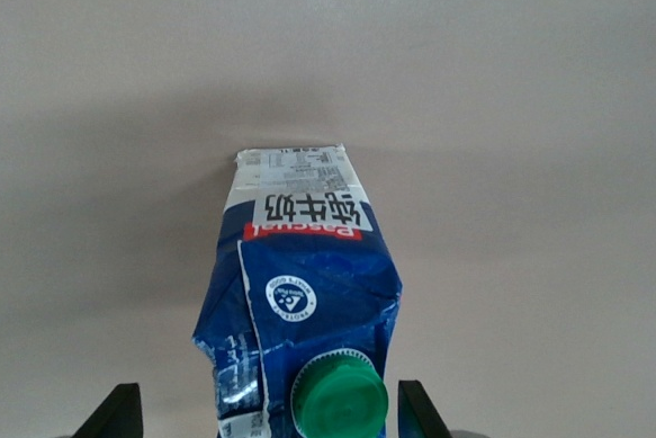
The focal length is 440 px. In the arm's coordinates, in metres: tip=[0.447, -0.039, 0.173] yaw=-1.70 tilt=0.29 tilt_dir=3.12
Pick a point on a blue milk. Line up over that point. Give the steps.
Blue milk: at (303, 295)
Where the gripper would land: (269, 388)
Offset right in the picture: about 0.013 m
Offset up in the picture: about 0.042 m
Picture right, in the arm's axes = (cos(yaw), sin(yaw)) = (cos(-1.70), sin(-1.70)) = (-0.129, -0.992)
Picture up, in the arm's axes = (-sin(yaw), cos(yaw)) = (0.992, -0.129)
Move = offset right * picture right + offset up * picture up = 0.013 * (-0.129, -0.992) + 0.042 * (0.992, -0.129) = (0.040, -0.018) m
New position = tip + move = (0.447, -0.039) + (0.040, -0.018) = (0.487, -0.057) m
Distance to move = sqrt(0.040^2 + (-0.018)^2) = 0.044 m
Lined up before the move (within 0.02 m)? 0.044 >= 0.02, so no
